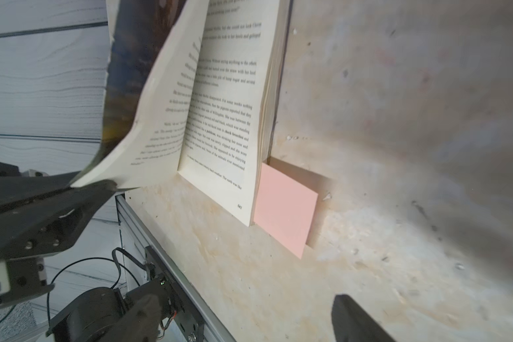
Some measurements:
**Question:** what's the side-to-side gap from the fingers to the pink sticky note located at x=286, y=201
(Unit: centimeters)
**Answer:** 2.7 cm right

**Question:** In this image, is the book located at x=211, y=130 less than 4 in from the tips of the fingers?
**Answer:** No

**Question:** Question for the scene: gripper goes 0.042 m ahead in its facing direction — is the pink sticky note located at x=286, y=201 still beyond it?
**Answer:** Yes

